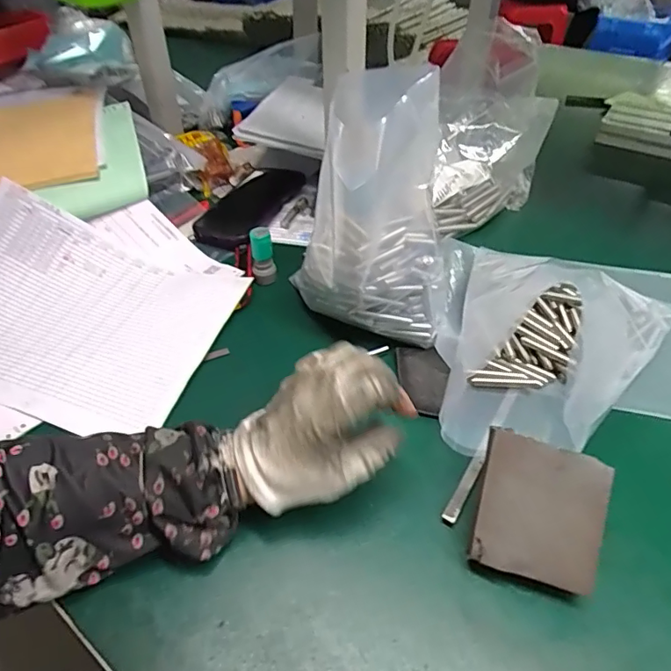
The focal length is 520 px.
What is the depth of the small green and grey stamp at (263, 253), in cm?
53.4
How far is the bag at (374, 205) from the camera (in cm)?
44.2
